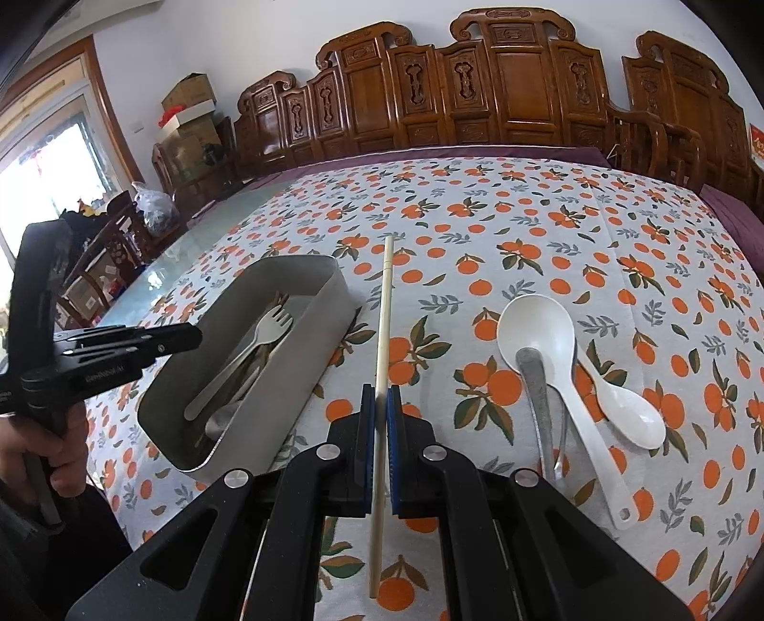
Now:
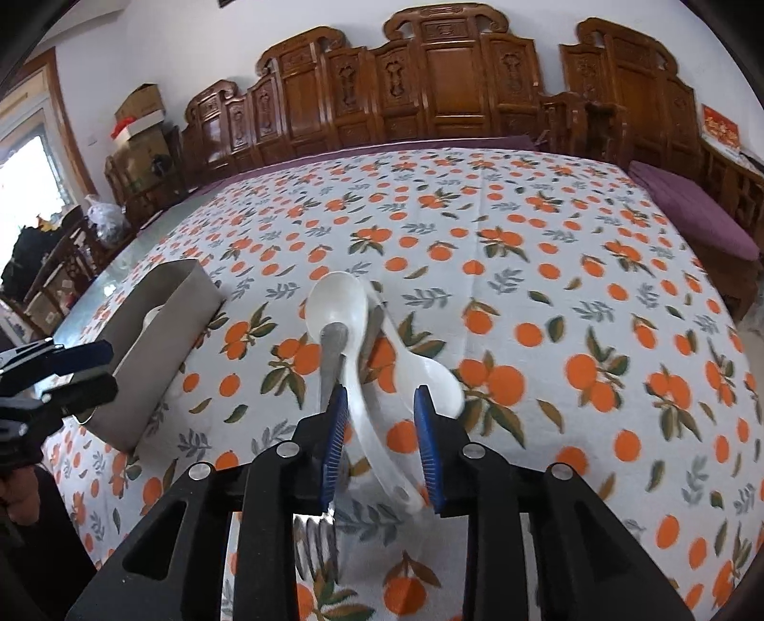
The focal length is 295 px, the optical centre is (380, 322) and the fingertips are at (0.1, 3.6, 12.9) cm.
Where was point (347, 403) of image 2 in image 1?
[580, 435]
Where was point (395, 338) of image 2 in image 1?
[590, 367]
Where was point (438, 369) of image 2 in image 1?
[636, 399]
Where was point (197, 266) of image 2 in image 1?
[334, 264]
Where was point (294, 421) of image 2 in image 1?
[508, 459]
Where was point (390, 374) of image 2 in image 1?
[595, 403]
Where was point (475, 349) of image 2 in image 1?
[649, 379]
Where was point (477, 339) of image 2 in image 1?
[648, 369]
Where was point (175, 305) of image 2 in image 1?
[317, 311]
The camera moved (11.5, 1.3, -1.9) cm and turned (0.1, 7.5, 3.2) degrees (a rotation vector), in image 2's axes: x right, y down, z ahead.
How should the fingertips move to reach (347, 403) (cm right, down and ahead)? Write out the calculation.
Same point in image 1: (580, 435)
Lens distortion: too large to triangulate
Depth by eye: about 17.1 cm
Right of the camera: about -2.0 cm
Down from the camera: about 4.9 cm
Offset = (right, down, depth) - fingertips = (-2.0, 4.9, 17.1) - (0.1, 3.6, 12.9) = (-2.1, 1.3, 4.2) cm
Between the fingers? no
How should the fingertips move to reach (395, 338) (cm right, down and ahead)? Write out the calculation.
Same point in image 1: (590, 367)
Lens distortion: too large to triangulate
Depth by eye: about 20.3 cm
Right of the camera = (x - centre x) * depth / focal length = (395 - 380) * 20.3 / 295 = 1.0 cm
Down from the camera = (y - centre y) * depth / focal length = (338 - 322) * 20.3 / 295 = 1.1 cm
Offset = (right, down, depth) - fingertips = (1.0, 1.1, 20.3) - (0.1, 3.6, 12.9) = (0.9, -2.5, 7.4) cm
Between the fingers? no
